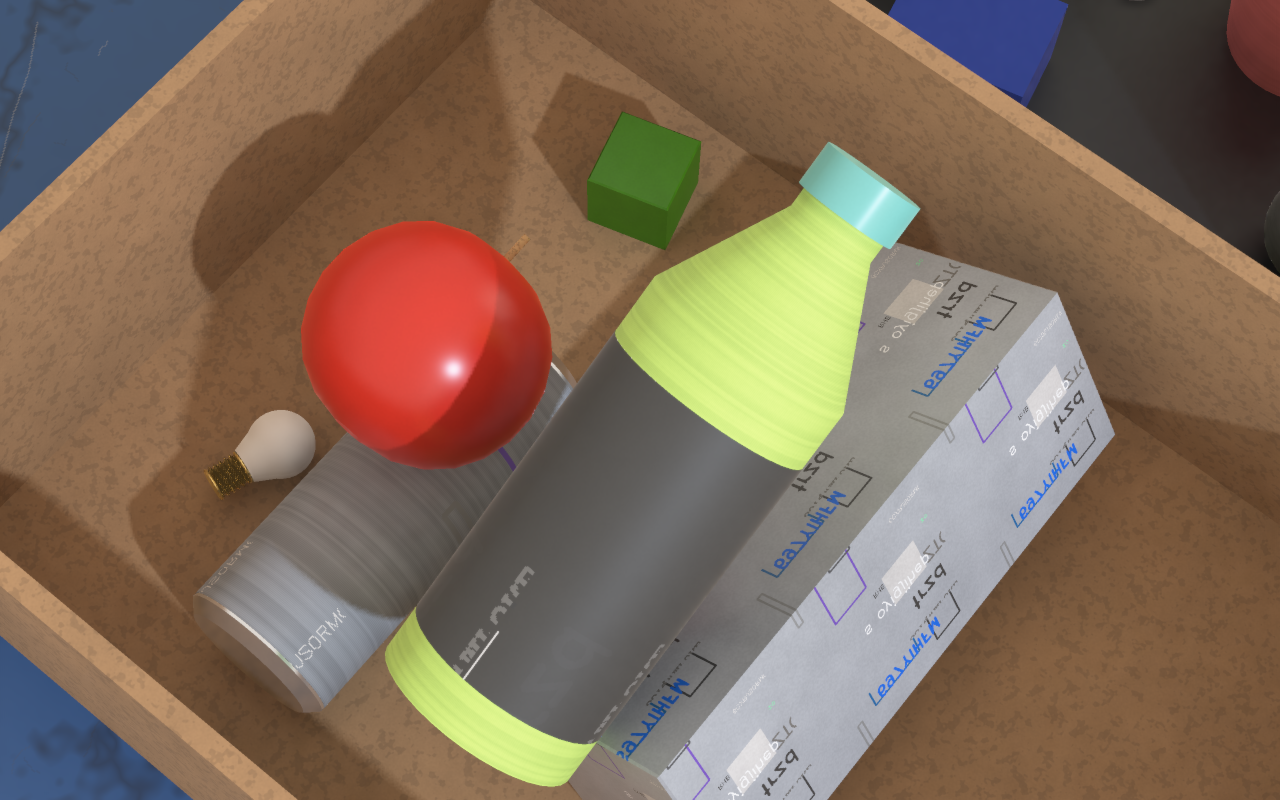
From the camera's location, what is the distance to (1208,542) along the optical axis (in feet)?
2.49

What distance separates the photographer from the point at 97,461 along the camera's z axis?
76.5 cm

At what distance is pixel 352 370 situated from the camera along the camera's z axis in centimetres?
65.4

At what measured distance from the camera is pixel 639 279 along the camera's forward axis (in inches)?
31.32

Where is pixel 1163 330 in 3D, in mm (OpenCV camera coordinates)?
(163, -22, 719)

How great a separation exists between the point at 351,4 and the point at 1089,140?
0.876ft

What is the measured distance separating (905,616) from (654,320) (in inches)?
5.59

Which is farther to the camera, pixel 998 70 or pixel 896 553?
pixel 998 70

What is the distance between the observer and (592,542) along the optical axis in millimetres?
597

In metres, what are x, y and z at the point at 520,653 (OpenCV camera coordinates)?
(-0.031, 0.066, 0.604)

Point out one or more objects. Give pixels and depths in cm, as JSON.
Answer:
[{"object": "bottle", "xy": [648, 481], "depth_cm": 59.3}, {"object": "block", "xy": [643, 180], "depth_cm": 77.8}]

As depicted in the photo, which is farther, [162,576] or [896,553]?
[162,576]

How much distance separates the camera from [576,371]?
781 millimetres

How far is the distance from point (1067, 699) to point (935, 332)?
131 millimetres

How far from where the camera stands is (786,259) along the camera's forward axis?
23.42 inches

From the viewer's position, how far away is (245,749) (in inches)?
28.58

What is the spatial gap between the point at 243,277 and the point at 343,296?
14.6 centimetres
